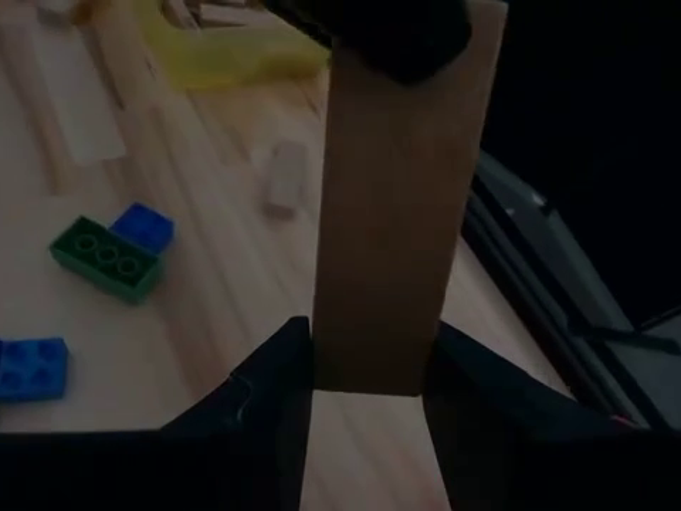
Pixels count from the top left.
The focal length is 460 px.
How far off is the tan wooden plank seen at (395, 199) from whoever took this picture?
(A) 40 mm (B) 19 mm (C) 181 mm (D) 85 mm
D
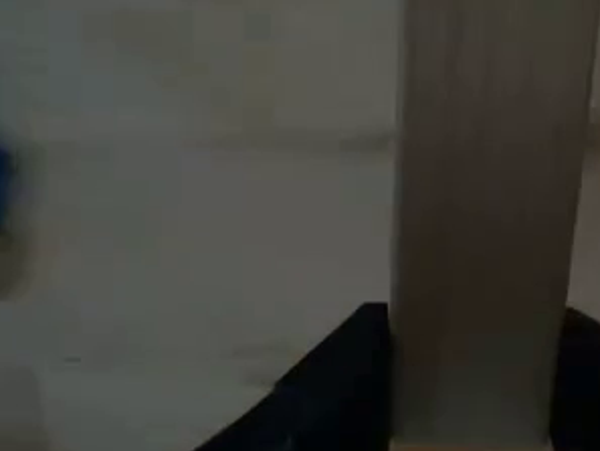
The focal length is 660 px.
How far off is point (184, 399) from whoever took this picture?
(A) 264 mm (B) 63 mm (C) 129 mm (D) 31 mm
A
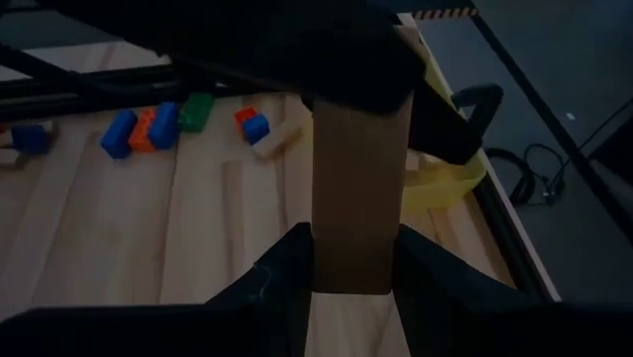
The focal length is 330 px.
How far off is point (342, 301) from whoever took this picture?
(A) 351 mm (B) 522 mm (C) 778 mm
A
